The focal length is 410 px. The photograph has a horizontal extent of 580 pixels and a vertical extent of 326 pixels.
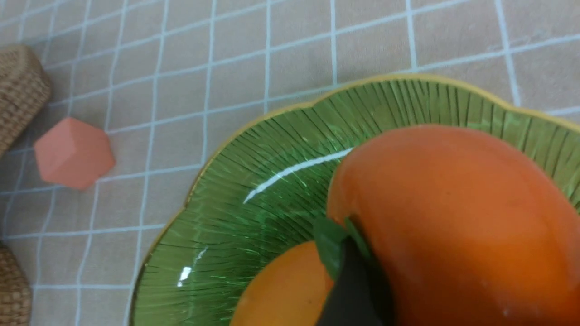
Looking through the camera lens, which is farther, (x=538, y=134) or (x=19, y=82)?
(x=19, y=82)

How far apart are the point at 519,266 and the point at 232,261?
18.7 cm

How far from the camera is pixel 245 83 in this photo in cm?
29.1

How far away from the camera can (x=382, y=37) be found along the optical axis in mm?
254

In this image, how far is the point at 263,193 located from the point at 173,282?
70mm

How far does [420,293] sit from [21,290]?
0.333m

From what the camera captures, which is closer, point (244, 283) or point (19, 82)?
point (244, 283)

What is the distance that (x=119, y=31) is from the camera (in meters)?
0.369

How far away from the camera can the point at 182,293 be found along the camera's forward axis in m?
0.232

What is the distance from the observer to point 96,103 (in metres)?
0.354

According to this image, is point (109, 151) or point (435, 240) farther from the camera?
point (109, 151)

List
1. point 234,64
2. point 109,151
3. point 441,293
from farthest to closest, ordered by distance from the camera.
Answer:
point 109,151, point 234,64, point 441,293

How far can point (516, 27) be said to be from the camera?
22.2 cm

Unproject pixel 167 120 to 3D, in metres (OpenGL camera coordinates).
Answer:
(-0.100, 0.038, -0.313)

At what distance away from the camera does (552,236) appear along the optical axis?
8.1cm

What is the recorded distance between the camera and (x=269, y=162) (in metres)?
0.229

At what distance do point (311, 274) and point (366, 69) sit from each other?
0.448 feet

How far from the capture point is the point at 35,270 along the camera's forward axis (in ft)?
1.070

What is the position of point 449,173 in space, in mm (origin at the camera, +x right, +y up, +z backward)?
(33, -1, -91)

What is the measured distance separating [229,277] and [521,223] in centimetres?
18.8

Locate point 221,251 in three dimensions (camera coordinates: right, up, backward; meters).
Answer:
(-0.045, -0.047, -0.241)

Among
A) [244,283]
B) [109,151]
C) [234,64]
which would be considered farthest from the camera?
[109,151]

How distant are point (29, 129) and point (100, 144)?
0.114m
